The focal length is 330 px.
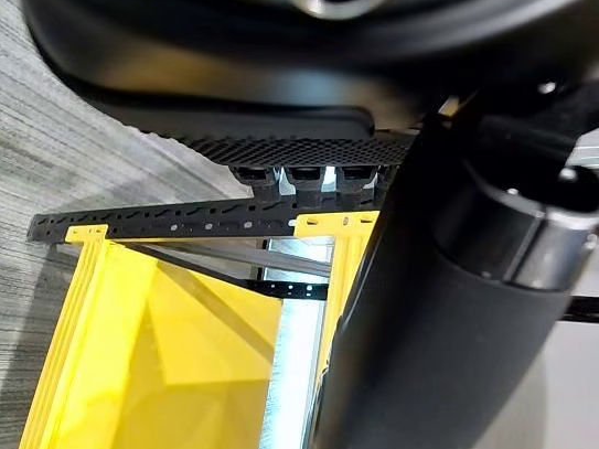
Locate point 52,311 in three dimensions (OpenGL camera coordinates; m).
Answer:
(-0.397, -0.142, -0.571)

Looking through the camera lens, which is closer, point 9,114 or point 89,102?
point 89,102

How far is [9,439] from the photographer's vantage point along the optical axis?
51.7cm

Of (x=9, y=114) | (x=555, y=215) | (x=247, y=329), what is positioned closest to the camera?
(x=555, y=215)

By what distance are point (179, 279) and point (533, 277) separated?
21.90 inches

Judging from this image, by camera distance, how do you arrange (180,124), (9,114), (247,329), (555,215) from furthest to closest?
(247,329), (9,114), (180,124), (555,215)

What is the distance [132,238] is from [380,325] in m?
0.433

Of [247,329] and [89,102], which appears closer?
[89,102]

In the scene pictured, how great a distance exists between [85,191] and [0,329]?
241 millimetres

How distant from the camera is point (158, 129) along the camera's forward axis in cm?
7.3

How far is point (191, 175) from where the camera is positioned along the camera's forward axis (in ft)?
2.646

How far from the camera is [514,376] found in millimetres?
59

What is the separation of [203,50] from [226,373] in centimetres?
68.1

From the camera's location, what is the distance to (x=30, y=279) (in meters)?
0.549

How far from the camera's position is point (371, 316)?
0.066 meters

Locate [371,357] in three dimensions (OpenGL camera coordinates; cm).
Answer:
(1.5, -2.8, -6.7)

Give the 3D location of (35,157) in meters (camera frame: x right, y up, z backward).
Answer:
(-0.408, 0.103, -0.558)

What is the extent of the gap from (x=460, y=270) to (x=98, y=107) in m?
0.071

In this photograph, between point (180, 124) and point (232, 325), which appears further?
point (232, 325)

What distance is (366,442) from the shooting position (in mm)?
74

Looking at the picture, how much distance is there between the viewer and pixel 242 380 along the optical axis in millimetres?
680

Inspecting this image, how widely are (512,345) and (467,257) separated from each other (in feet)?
0.067

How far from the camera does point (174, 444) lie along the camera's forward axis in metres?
0.536
